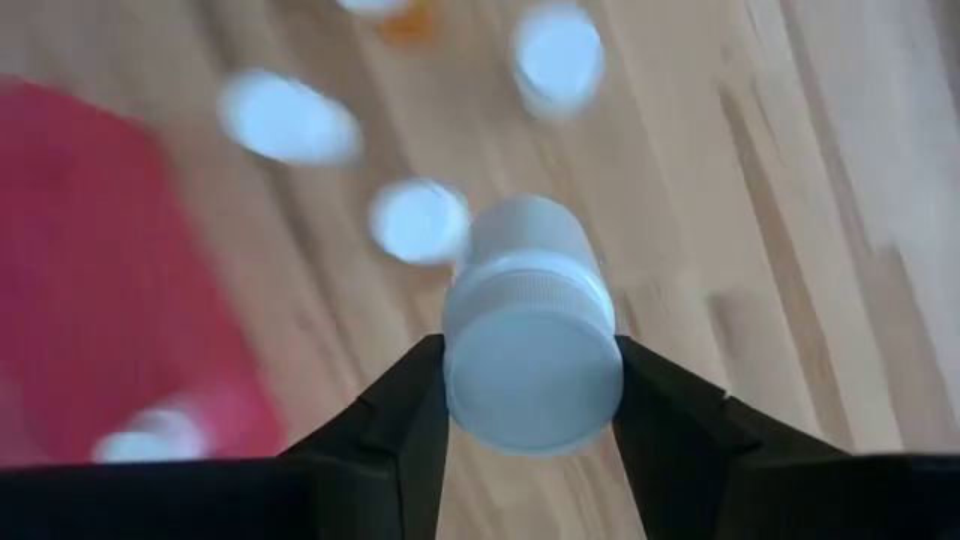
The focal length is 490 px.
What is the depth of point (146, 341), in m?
0.323
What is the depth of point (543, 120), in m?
0.285
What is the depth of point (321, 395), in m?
0.323
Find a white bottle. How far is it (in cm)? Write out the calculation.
Location: (558, 45)
Edges: (513, 63), (603, 63)
Apparent size = 603 - 513 = 90 px
Real size ≈ 3.9 cm
Distance = focal length * real size / apparent size = 490 * 3.9 / 90 = 21.2 cm
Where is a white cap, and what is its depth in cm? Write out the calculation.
Location: (291, 125)
Edges: (280, 159), (302, 84)
Apparent size = sqrt((302 - 280)^2 + (159 - 84)^2) = 78 px
Real size ≈ 3.6 cm
Distance = focal length * real size / apparent size = 490 * 3.6 / 78 = 22.6 cm
